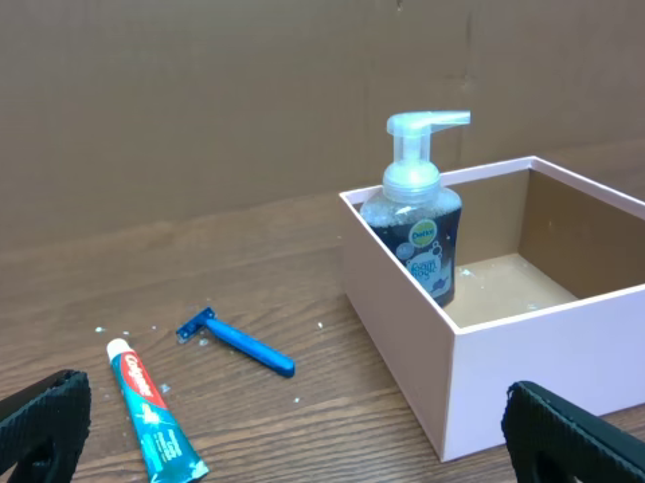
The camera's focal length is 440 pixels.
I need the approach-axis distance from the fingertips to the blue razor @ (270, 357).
Around 7.6 in forward.
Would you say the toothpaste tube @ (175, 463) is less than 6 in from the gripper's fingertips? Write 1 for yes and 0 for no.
0
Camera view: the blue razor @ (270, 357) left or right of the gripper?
Left, as far as I can tell.
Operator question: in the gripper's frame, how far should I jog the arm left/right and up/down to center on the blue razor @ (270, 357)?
You'd move 0.7 in left and 6.1 in down.
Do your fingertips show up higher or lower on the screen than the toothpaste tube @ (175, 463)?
In the photo, the fingertips appear higher than the toothpaste tube @ (175, 463).
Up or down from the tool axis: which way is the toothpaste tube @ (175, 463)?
Move down.
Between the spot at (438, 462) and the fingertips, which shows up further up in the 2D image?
In the 2D image, the fingertips appear further up.
